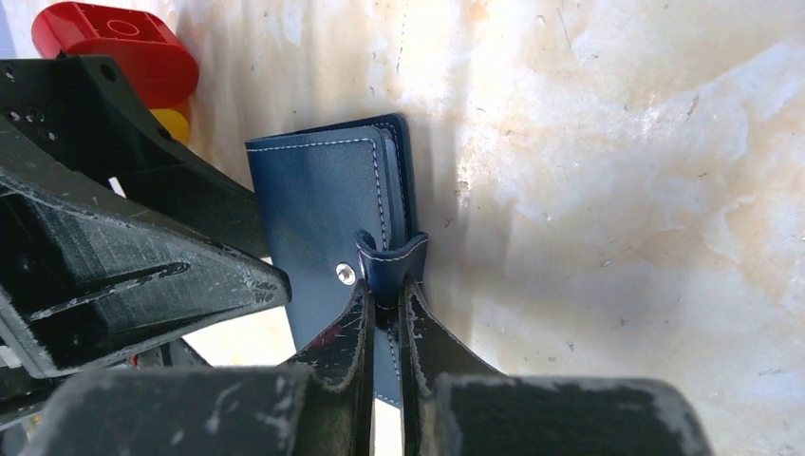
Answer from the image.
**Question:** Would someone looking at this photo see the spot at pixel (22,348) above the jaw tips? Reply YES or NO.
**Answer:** NO.

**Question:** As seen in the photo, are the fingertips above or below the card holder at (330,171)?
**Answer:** Below.

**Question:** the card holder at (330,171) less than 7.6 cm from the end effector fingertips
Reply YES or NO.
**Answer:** YES.

